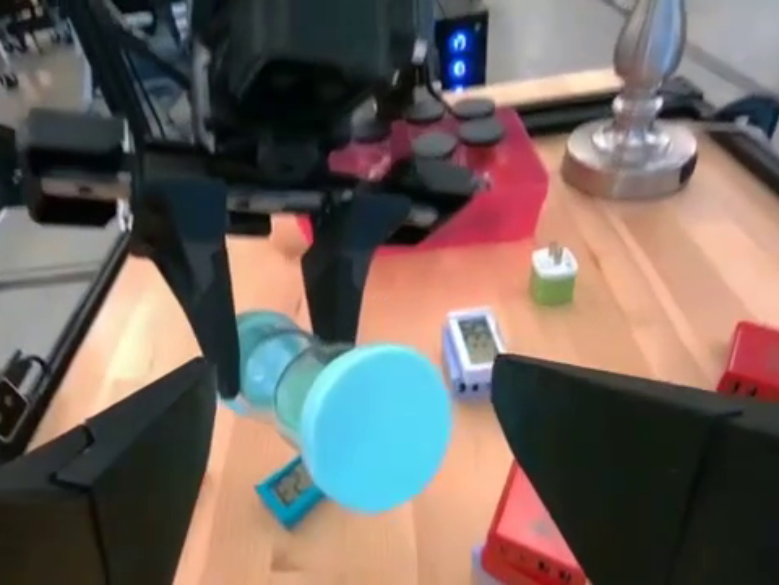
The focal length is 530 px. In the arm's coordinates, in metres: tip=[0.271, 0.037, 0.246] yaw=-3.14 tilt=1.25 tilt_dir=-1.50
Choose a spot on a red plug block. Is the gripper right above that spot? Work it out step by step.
Red plug block: at (773, 358)
Spot straight below the gripper: (381, 467)
Gap right in the picture ~ 0.264 m
Gap up in the picture ~ 0.176 m
Picture right, in the arm's axes = (cos(yaw), sin(yaw)) = (cos(-3.14), sin(-3.14)) = (-1.000, -0.002)
Picture up, in the arm's axes = (-sin(yaw), cos(yaw)) = (0.002, -1.000)
Move = gap right * picture right + gap up * picture up = 0.264 * (-1.000, -0.002) + 0.176 * (0.002, -1.000) = (-0.264, -0.177) m
Goal = tip + move = (0.271, 0.037) + (-0.264, -0.177) = (0.007, -0.140) m
Distance to move = sqrt((-0.264)**2 + (-0.177)**2) = 0.318 m
Lined up (within 0.02 m)? 0.318 >= 0.02, so no
